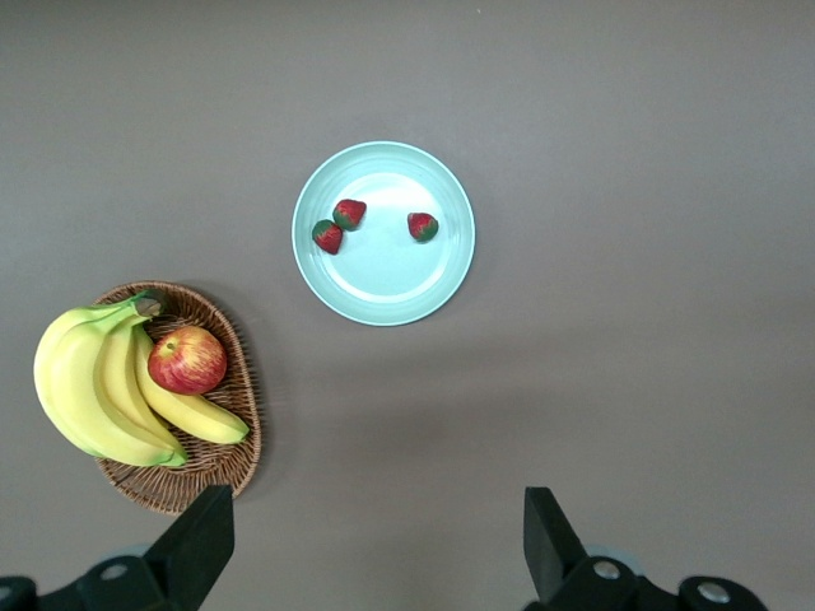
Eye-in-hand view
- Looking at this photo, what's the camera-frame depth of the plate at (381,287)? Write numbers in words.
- fifty-six centimetres
